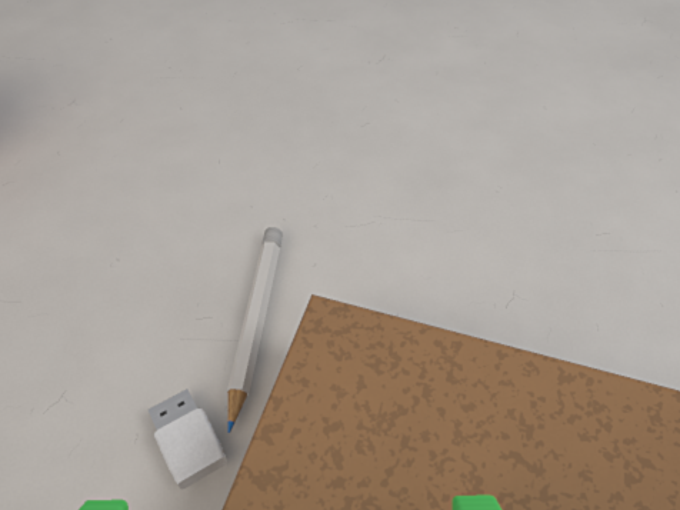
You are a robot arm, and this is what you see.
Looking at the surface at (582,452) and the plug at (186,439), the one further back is the plug at (186,439).
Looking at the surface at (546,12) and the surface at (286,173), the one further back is the surface at (546,12).
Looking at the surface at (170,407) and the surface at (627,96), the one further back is the surface at (627,96).
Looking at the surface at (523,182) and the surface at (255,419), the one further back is the surface at (523,182).
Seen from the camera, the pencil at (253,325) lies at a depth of 21.0 cm.
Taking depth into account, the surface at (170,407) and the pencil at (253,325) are 4.0 cm apart.
